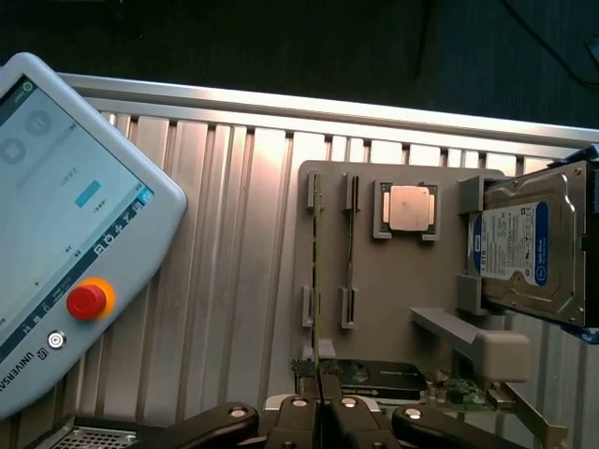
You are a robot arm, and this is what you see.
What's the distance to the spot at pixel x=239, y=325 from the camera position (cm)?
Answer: 36.2 cm
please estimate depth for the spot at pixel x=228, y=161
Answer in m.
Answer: 0.373 m
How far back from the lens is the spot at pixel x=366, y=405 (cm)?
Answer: 9.6 cm
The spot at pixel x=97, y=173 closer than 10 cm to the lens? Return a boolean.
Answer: false
